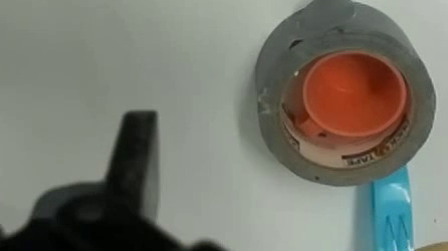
(1) What distance is the tape roll from the camera at, in inches?
Solution: 16.1 inches
(2) Give your best guess for how wide the tape roll is. [inches]
Solution: 4.0 inches
